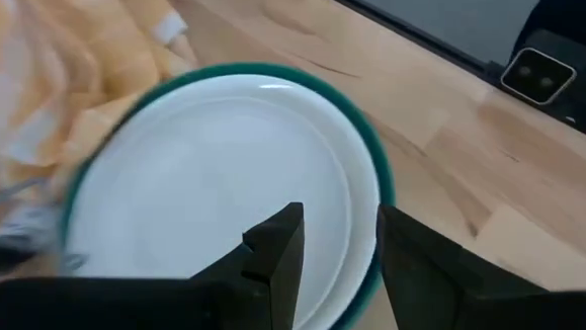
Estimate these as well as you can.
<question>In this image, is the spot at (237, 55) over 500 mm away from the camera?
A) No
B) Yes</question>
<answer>A) No</answer>
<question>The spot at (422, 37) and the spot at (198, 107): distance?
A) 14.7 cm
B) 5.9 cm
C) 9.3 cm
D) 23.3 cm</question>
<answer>D) 23.3 cm</answer>
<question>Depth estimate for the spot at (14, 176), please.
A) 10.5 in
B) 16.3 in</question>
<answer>A) 10.5 in</answer>
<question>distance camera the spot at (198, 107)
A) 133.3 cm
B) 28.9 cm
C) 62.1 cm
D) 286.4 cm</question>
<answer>B) 28.9 cm</answer>
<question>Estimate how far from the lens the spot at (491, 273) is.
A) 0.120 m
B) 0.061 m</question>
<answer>B) 0.061 m</answer>
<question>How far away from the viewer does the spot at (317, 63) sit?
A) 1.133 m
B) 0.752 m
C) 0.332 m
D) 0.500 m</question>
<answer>C) 0.332 m</answer>
